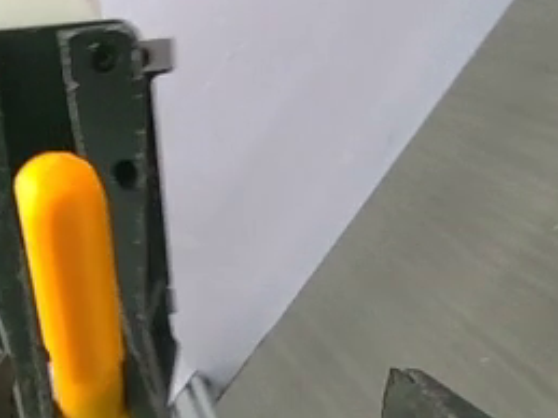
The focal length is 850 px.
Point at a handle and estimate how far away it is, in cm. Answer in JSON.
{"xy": [70, 291], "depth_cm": 16.8}
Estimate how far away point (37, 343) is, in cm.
20.4
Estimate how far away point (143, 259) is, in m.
0.22
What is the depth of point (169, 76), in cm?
78.3
